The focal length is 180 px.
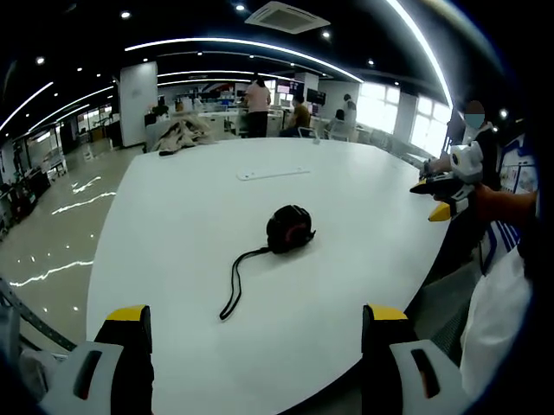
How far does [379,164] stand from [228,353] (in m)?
1.303

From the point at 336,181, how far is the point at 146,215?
666mm

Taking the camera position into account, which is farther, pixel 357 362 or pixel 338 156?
pixel 338 156

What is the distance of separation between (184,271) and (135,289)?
0.103m

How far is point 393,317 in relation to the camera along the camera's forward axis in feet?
0.243

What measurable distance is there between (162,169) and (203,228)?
45.1cm

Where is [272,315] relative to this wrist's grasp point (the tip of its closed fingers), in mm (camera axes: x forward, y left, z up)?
(136, -5, -87)

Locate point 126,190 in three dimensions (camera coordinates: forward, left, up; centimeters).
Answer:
(51.0, 49.5, 10.0)

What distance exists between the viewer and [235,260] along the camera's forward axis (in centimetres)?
33.3

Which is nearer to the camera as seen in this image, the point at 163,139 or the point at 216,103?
the point at 163,139

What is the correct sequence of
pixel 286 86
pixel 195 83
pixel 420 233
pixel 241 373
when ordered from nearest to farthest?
pixel 241 373 → pixel 420 233 → pixel 286 86 → pixel 195 83

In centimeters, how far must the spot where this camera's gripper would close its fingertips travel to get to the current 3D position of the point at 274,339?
15.4

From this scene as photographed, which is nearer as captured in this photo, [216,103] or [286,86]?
[286,86]

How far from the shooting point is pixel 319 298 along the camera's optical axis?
0.915ft

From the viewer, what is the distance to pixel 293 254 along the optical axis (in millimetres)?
357

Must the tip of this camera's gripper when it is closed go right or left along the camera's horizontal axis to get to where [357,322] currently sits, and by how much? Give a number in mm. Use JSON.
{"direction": "right", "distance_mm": 145}

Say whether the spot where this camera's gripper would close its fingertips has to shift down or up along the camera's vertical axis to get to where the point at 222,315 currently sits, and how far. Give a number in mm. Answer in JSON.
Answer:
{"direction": "down", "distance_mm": 83}

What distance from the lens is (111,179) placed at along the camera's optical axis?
236.8 centimetres

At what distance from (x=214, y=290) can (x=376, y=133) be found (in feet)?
18.755

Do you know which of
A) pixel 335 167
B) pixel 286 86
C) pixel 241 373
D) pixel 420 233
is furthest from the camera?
pixel 286 86

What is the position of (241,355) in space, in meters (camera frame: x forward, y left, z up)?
(0.197, 0.035, -0.185)

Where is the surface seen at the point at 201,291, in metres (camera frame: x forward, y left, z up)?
(0.272, 0.107, -0.120)

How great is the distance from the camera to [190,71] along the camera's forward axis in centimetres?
434.2

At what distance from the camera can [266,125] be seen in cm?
299.9

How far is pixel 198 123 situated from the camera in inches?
41.09

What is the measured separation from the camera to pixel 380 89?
386.0 cm

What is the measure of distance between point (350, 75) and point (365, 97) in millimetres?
892
